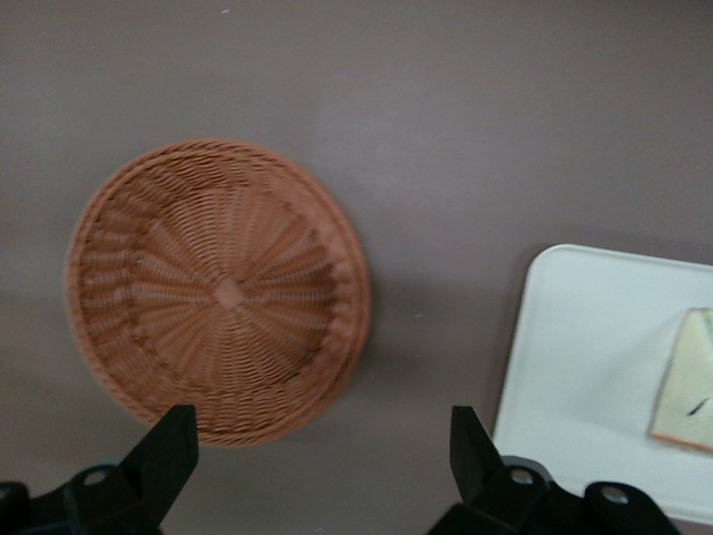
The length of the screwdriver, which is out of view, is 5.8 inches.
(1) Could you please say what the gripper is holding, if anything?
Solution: The gripper isn't holding anything, as its jaws are apart with nothing between them.
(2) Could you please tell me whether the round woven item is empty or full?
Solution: It is empty.
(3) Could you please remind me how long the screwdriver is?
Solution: The screwdriver is 5.8 inches long.
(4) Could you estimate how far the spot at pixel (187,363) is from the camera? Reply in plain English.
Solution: The camera is separated from the spot at pixel (187,363) by 46.1 centimetres.
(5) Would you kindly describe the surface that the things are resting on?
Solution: They are resting on a plain, smooth grey surface.
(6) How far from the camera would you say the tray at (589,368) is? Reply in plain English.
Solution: The depth of the tray at (589,368) is 44.2 centimetres.
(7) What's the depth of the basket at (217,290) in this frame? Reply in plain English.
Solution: The scene depth at the basket at (217,290) is 44.7 centimetres.
